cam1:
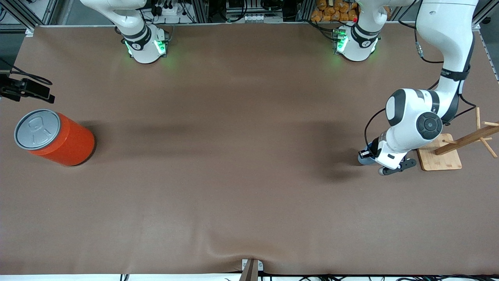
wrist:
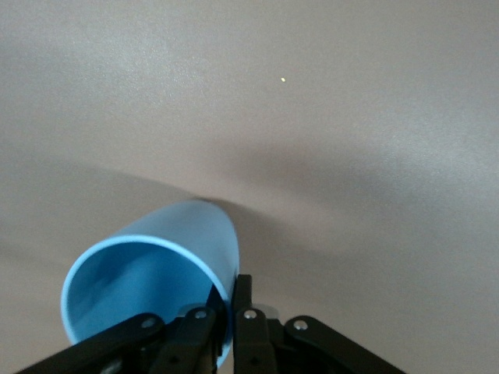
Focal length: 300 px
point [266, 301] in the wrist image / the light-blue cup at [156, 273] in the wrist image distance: 10 cm
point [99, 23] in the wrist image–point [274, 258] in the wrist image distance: 21 cm
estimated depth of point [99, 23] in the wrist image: 20 cm
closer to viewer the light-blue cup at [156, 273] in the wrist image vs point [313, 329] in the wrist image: point [313, 329] in the wrist image
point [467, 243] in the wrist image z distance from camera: 24 cm
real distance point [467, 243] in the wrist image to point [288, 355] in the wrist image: 21 cm
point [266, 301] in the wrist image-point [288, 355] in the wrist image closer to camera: point [288, 355] in the wrist image
